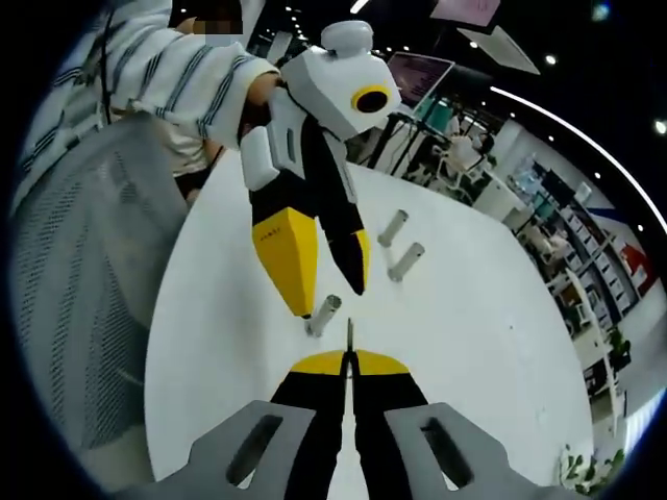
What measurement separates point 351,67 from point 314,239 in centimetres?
10.7

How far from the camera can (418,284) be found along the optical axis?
326mm

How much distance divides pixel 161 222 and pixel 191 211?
5.5 centimetres

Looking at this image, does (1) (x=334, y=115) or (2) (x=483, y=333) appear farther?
(2) (x=483, y=333)

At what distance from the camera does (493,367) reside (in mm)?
264

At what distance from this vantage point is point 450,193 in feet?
9.615

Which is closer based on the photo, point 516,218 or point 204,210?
point 204,210

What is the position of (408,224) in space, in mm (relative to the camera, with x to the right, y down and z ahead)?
(131, -61, 440)

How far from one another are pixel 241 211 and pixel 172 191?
10.9 cm

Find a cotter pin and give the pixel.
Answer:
[348, 330]

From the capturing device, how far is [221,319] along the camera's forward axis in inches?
7.25

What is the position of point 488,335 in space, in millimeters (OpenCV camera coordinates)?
(252, 143, 308)

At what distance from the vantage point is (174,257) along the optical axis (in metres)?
0.200

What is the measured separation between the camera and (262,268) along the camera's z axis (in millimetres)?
243

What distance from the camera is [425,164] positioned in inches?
87.25

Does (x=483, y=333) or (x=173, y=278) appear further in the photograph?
(x=483, y=333)

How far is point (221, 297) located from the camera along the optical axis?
0.651 feet

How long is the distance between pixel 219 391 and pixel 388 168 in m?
2.161
